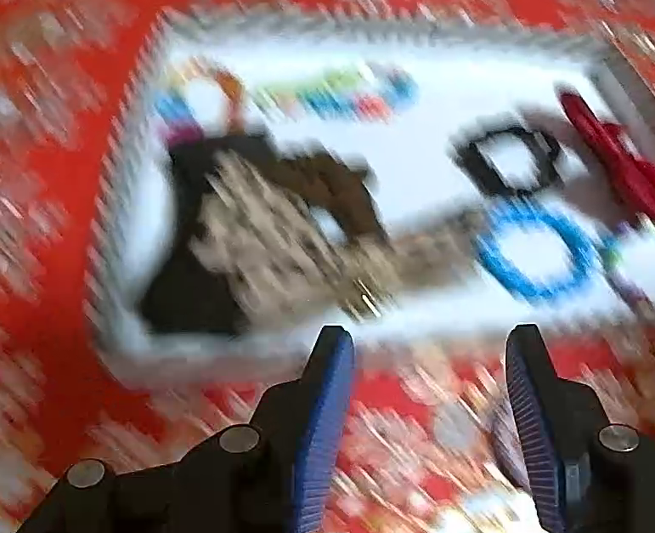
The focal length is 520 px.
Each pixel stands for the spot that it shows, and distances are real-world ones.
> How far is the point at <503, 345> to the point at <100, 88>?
11.5 inches
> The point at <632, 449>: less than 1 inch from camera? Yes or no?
no
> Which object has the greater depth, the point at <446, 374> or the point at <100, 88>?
the point at <100, 88>
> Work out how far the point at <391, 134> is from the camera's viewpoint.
11.8 inches
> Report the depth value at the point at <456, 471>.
7.9 inches
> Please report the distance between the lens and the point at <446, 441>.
8.1 inches
